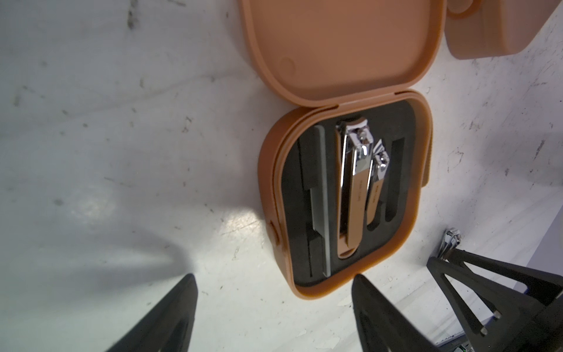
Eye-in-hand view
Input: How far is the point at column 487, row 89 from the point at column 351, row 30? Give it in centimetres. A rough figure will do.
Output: 17 centimetres
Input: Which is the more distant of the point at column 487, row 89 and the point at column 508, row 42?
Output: the point at column 487, row 89
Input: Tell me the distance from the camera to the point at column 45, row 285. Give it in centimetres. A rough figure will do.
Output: 8 centimetres
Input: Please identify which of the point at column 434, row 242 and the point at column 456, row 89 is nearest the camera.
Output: the point at column 456, row 89
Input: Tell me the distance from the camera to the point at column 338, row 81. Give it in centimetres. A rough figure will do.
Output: 10 centimetres
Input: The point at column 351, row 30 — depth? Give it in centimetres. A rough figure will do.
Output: 9 centimetres
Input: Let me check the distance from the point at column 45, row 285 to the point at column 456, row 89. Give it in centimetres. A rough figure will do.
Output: 26 centimetres
